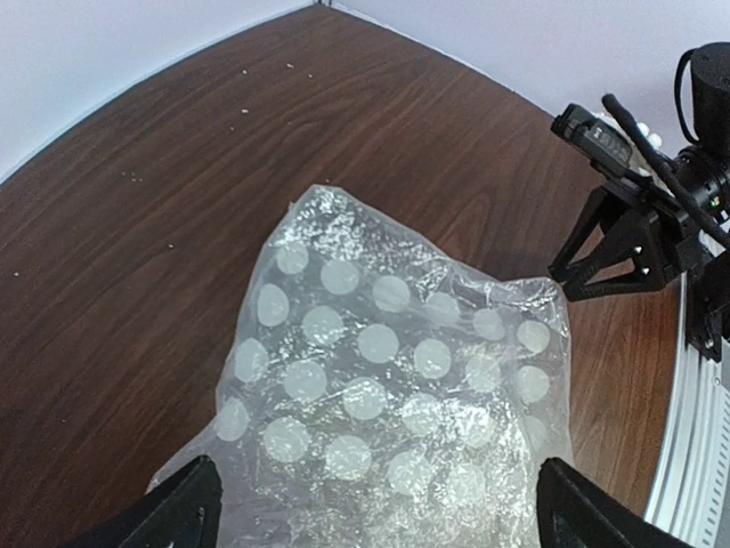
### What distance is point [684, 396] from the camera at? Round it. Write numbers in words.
Thirty centimetres.

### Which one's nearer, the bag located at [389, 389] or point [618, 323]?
The bag located at [389, 389].

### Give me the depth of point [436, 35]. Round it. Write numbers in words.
Fifty-six centimetres.

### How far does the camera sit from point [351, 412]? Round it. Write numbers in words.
Twenty-four centimetres.

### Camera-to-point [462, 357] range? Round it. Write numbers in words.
Twenty-eight centimetres.

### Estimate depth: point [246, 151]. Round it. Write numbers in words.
Thirty-four centimetres.

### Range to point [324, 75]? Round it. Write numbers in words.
Forty-two centimetres.

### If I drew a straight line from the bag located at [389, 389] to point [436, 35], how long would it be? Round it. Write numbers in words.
Fifty-nine centimetres.

